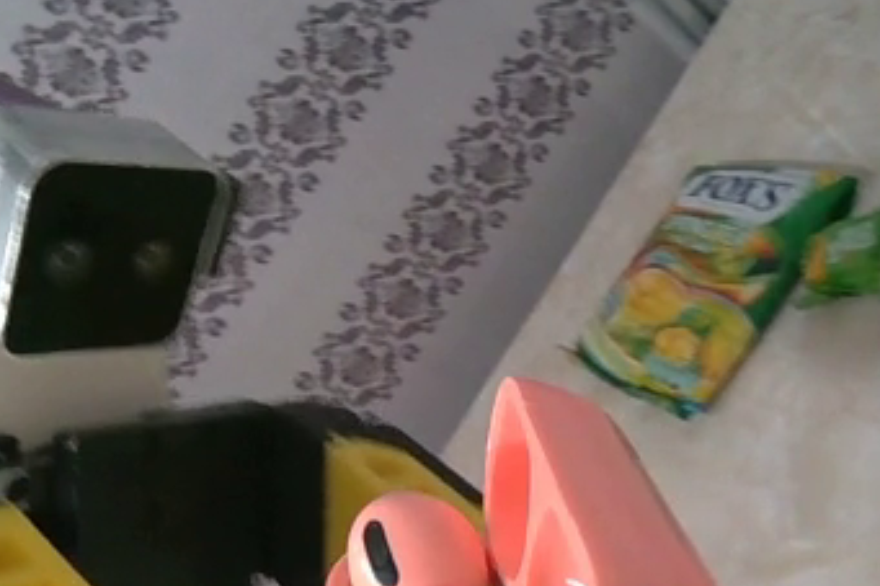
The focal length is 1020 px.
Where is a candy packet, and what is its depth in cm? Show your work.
Pixel: (708, 282)
Opposite edges: (630, 391), (789, 162)
Apparent size = sqrt((789 - 630)^2 + (391 - 162)^2) = 279 px
Real size: about 14.9 cm
Distance = focal length * real size / apparent size = 1020 * 14.9 / 279 = 54.5 cm
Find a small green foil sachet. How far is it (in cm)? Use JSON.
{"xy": [873, 251], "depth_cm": 44.5}
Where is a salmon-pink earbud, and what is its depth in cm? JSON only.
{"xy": [421, 584], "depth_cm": 9.9}
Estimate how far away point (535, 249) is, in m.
0.783
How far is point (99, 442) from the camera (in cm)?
20.0
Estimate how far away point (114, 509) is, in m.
0.203
